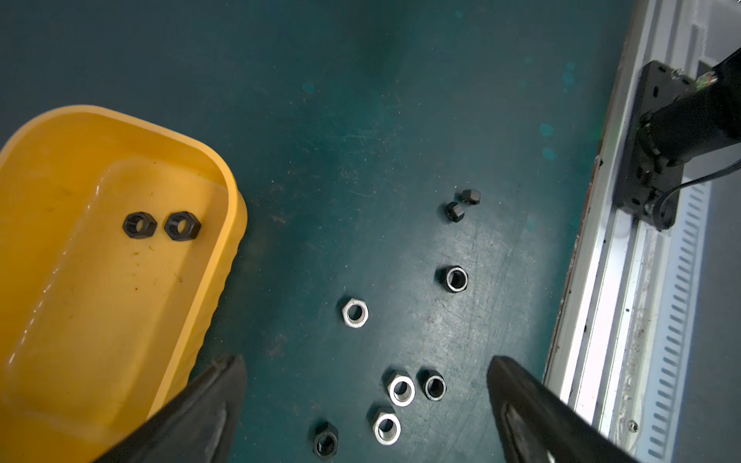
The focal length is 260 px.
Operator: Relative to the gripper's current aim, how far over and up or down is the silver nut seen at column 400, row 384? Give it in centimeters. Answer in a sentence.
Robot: To center the silver nut seen at column 400, row 384 on the tool axis, the gripper moves 3.1 cm right and 14.8 cm down.
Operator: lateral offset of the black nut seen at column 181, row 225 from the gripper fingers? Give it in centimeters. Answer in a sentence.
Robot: Laterally, the black nut seen at column 181, row 225 lies away from the gripper tips by 17.2 cm left.
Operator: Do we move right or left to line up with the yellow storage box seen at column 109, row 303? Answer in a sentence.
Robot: To center on the yellow storage box seen at column 109, row 303, the arm must translate left.
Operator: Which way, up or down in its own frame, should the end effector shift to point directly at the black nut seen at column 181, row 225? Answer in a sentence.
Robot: In gripper coordinates, pointing straight at the black nut seen at column 181, row 225 requires the gripper to move down.
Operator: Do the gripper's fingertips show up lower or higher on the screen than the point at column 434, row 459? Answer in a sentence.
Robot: In the picture, the gripper's fingertips appear higher than the point at column 434, row 459.
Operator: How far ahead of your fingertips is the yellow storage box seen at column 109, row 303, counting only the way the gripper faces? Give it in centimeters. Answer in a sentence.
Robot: Only counting the approach direction, the yellow storage box seen at column 109, row 303 is forward of the fingertip plane by 11.0 cm.
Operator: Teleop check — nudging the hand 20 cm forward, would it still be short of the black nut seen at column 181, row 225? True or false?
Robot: false
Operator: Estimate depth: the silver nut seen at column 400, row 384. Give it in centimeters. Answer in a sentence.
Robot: The picture puts the silver nut seen at column 400, row 384 at a depth of 24.3 cm.
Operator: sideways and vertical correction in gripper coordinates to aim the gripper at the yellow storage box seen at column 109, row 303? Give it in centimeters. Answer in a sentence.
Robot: To center the yellow storage box seen at column 109, row 303 on the tool axis, the gripper moves 22.4 cm left and 7.2 cm down.
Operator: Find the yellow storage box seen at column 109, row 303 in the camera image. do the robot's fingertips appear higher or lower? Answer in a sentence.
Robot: The robot's fingertips are lower in the camera image.
